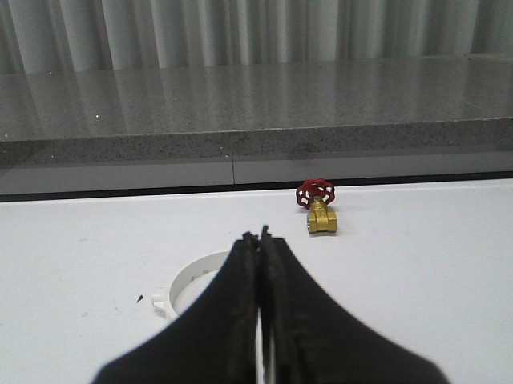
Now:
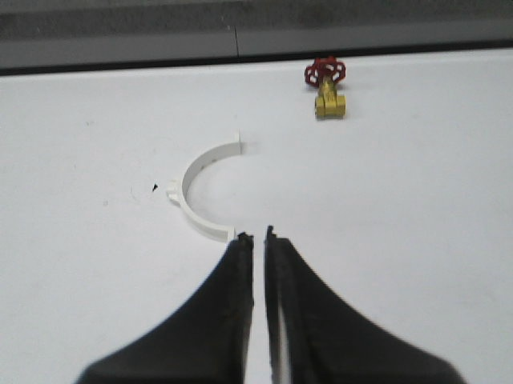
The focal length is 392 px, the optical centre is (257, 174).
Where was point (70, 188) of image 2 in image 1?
[50, 298]
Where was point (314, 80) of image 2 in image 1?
[306, 201]
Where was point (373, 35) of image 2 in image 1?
[358, 166]
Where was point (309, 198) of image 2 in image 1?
hidden
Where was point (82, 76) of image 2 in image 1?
[84, 199]
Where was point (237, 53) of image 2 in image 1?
[233, 182]
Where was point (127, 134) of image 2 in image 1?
[119, 248]
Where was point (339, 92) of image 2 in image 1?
[330, 210]
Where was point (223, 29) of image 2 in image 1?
[221, 158]
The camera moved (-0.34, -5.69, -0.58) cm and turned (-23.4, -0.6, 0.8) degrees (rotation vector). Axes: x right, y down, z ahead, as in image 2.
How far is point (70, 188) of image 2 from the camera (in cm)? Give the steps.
Match in image 1: (50, 298)
Lens distortion: small
Corrected for the turn = (50, 298) rotated by (23.4, 0.6, -0.8) degrees = (65, 136)
Parallax in y = 136 − 188 = -52 px
Pixels from centre = 136 − 174 = -38 px
Depth = (focal length × move down − pixels from centre × move ahead) ÷ parallax = (392 × (-5.69) − (-38) × (-0.58)) ÷ (-52) = (-2230.48 − 22.04) ÷ (-52) = -2252.52 ÷ (-52) = 43.3 cm
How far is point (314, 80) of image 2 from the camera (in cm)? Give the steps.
Match in image 1: (306, 201)
Lens distortion: small
Corrected for the turn = (306, 201) rotated by (23.4, 0.6, -0.8) degrees = (312, 35)
Parallax in y = 35 − 80 = -45 px
Pixels from centre = 35 − 174 = -139 px
Depth = (focal length × move down − pixels from centre × move ahead) ÷ parallax = (392 × (-5.69) − (-139) × (-0.58)) ÷ (-45) = (-2230.48 − 80.62) ÷ (-45) = -2311.1 ÷ (-45) = 51.4 cm
